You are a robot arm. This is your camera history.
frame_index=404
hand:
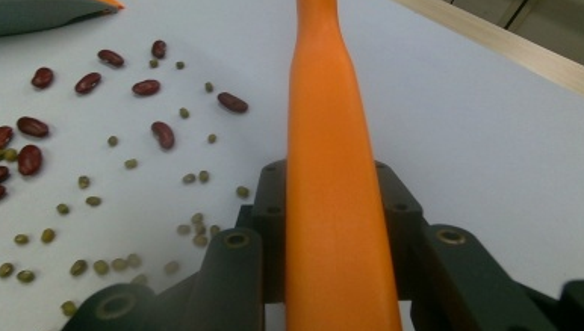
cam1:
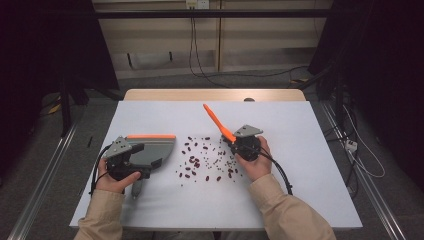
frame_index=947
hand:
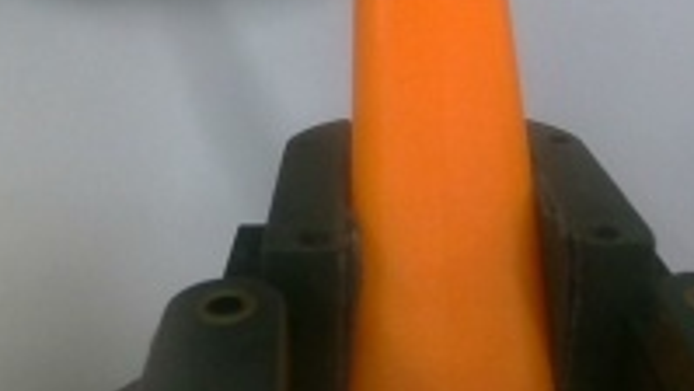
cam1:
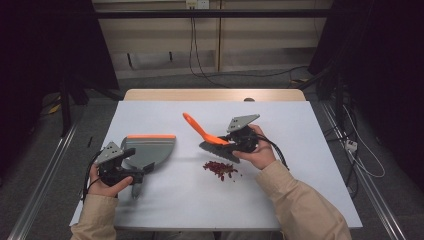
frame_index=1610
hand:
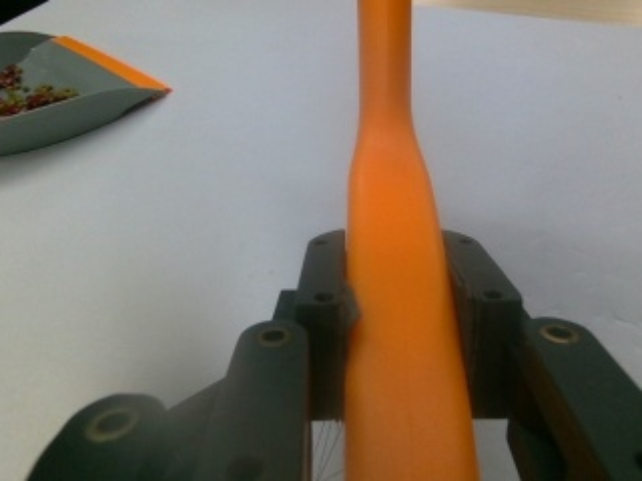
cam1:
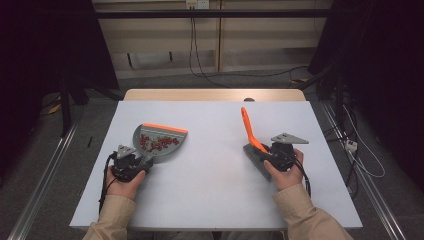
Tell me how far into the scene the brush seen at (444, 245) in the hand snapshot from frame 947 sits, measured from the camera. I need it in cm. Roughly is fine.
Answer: about 8 cm
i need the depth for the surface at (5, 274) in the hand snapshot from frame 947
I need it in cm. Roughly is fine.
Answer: about 19 cm
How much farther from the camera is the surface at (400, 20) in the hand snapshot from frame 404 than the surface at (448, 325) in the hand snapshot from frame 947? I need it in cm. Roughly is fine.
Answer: 19 cm
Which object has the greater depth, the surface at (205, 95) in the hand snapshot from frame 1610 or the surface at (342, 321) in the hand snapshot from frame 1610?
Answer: the surface at (205, 95) in the hand snapshot from frame 1610
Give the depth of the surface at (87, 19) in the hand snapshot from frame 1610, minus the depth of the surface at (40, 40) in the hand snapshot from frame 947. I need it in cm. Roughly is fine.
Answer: 20 cm
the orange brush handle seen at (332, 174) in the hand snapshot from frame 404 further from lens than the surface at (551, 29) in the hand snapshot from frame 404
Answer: no
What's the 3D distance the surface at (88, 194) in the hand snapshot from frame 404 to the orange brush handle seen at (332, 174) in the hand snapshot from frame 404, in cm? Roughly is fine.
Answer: about 11 cm
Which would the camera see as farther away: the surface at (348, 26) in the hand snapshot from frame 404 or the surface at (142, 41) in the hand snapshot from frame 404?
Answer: the surface at (348, 26) in the hand snapshot from frame 404
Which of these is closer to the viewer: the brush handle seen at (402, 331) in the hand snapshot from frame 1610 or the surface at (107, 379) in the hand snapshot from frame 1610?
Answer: the brush handle seen at (402, 331) in the hand snapshot from frame 1610
